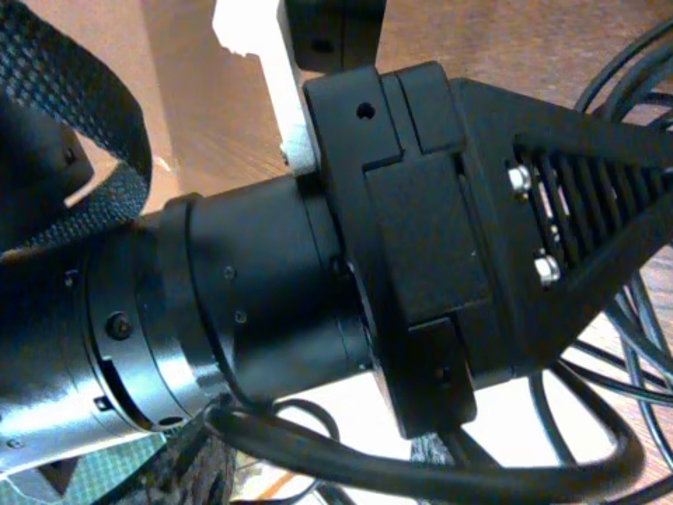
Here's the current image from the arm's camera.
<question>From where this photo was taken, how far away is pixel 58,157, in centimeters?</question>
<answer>approx. 9.5 centimeters</answer>
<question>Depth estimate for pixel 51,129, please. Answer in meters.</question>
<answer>approx. 0.094 meters</answer>
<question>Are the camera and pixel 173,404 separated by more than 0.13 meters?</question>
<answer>no</answer>
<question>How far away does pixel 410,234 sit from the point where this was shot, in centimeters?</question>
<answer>approx. 8.2 centimeters</answer>
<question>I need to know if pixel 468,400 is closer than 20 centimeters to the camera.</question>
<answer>yes</answer>
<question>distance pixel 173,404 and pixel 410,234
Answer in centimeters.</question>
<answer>approx. 6.3 centimeters</answer>
